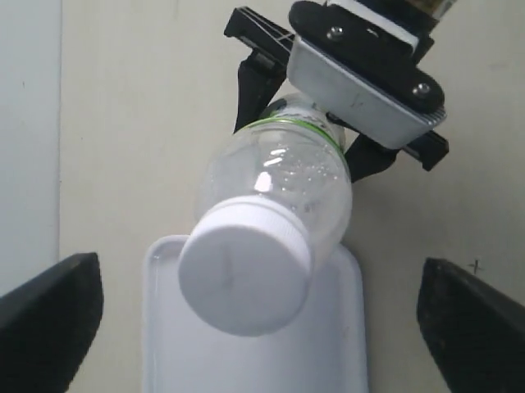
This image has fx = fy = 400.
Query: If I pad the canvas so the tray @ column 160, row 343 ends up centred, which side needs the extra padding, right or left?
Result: left
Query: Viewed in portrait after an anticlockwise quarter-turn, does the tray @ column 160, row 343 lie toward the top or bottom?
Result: bottom
